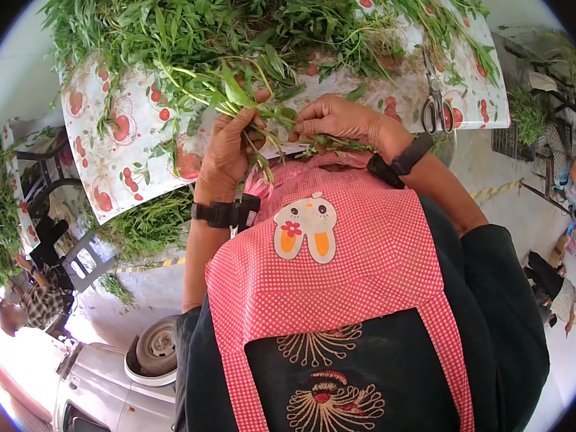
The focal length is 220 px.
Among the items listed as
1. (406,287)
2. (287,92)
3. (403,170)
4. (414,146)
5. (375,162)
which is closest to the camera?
(406,287)

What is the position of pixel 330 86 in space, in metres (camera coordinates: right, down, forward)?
(0.078, -0.239, 0.355)

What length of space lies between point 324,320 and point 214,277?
0.117 metres

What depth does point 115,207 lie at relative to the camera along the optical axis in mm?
459

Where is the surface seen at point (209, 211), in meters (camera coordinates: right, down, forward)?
(-0.107, -0.006, 0.289)

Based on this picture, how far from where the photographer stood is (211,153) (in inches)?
10.90

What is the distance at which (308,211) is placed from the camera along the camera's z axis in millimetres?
230

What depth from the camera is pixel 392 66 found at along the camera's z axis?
0.325 meters

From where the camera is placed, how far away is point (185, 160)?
41.2 centimetres

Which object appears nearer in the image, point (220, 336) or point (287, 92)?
point (220, 336)

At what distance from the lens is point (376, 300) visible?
5.85 inches

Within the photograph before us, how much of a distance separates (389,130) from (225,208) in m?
0.248

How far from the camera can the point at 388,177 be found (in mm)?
307

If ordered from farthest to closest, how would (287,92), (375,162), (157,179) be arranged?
1. (157,179)
2. (287,92)
3. (375,162)

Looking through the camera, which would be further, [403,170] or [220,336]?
[403,170]

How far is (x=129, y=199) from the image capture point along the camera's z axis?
1.483 feet

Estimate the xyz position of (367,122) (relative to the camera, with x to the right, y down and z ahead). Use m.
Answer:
(0.102, -0.121, 0.255)

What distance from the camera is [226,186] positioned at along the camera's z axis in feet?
0.989

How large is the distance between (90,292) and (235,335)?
2696mm

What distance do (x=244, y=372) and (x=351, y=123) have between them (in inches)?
11.47

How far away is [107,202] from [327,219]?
57.5cm

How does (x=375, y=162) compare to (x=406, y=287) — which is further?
(x=375, y=162)

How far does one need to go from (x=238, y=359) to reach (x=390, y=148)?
0.295 meters
